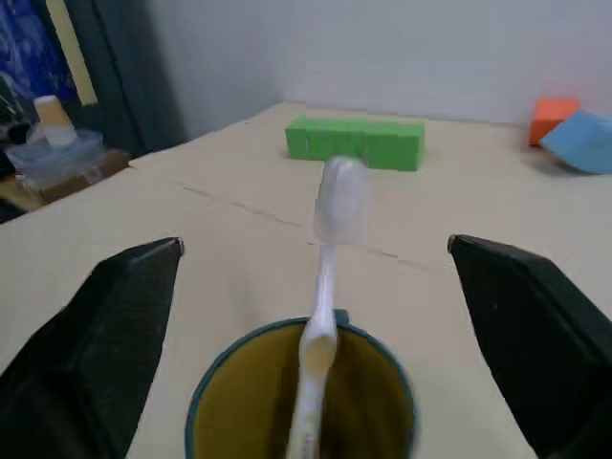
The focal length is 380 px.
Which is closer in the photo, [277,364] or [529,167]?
[277,364]

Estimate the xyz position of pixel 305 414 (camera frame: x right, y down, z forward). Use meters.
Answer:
(0.002, 0.075, 0.152)

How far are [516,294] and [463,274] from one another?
22mm

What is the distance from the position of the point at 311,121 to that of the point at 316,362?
1.518ft

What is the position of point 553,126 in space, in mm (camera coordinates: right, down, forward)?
(319, -129, 472)

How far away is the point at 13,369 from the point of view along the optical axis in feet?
0.184

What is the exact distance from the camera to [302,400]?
0.505 ft

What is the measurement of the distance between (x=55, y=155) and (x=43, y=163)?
33mm

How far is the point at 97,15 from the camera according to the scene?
899 mm

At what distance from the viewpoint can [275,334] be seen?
165 mm

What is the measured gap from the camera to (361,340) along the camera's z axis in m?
0.155

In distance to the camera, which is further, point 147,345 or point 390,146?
point 390,146

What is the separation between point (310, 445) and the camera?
0.485ft

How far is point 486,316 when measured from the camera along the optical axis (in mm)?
81

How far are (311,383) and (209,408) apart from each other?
1.62 inches

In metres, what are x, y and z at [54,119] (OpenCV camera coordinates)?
(-0.583, -0.261, 0.884)

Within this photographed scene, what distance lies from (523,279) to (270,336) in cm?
11.6

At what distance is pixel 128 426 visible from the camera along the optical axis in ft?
0.221

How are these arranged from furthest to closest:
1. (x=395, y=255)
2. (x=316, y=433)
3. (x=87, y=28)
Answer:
(x=87, y=28), (x=395, y=255), (x=316, y=433)

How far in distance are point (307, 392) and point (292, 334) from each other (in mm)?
25

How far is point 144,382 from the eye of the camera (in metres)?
0.074

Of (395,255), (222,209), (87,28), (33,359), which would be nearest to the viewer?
(33,359)

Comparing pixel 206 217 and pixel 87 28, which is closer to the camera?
pixel 206 217
